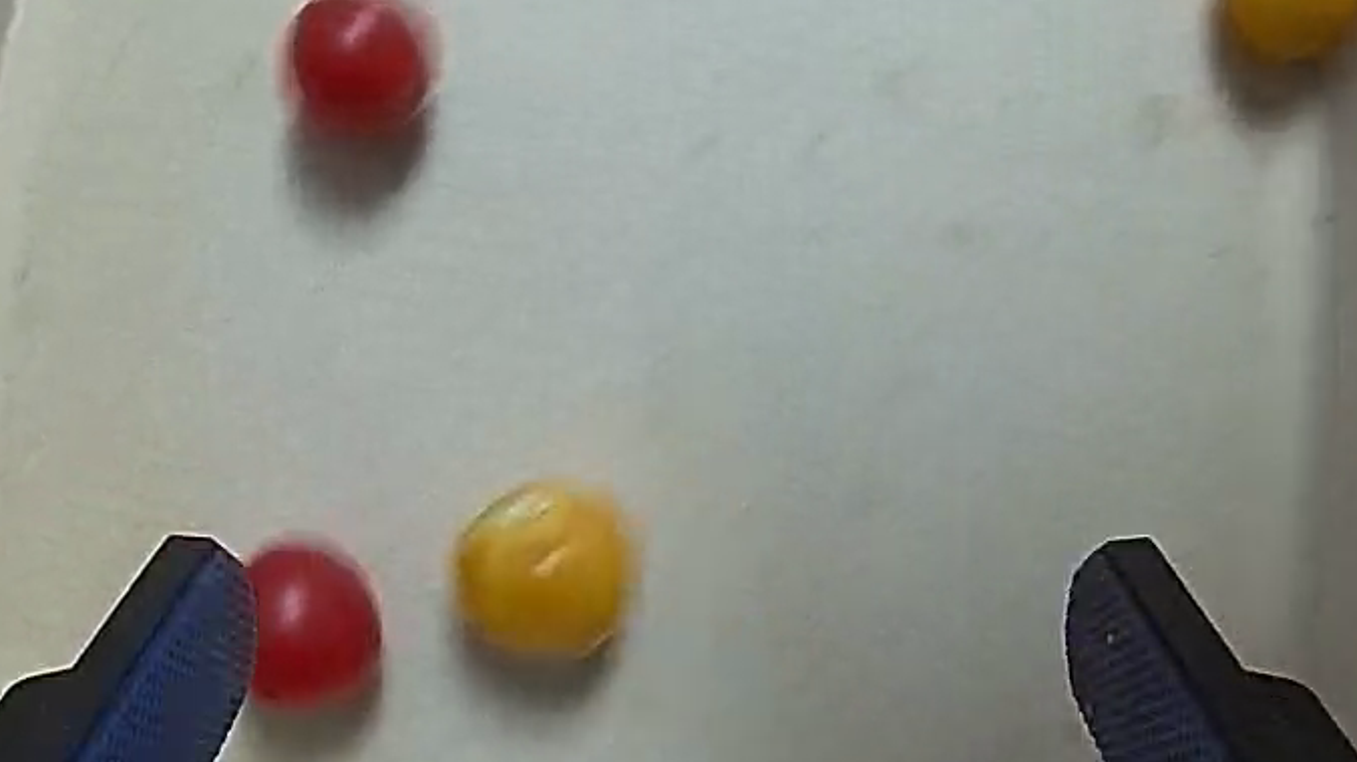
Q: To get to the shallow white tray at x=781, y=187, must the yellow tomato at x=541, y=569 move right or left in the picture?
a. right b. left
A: a.
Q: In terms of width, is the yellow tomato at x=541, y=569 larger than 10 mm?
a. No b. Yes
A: b.
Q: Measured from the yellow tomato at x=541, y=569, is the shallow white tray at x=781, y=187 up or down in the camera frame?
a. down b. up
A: b.
